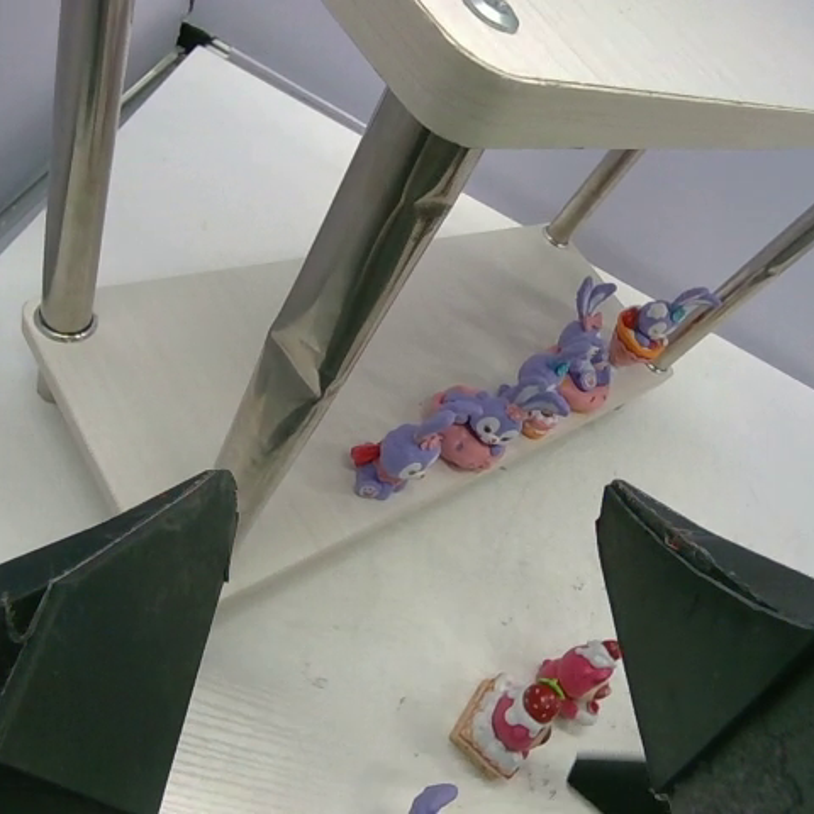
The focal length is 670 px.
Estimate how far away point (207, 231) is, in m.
0.542
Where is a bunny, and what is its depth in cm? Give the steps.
Location: (394, 462)
Edges: (394, 430), (416, 478)
Size in pixels = sqrt((416 - 394)^2 + (478 - 430)^2) = 53 px
True size: about 2.9 cm
Distance from the camera = focal length * true size / size in pixels = 670 * 2.9 / 53 = 36.7 cm
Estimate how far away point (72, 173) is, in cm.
28.3
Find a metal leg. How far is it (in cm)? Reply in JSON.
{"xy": [404, 178], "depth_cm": 14.2}
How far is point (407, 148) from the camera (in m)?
0.137
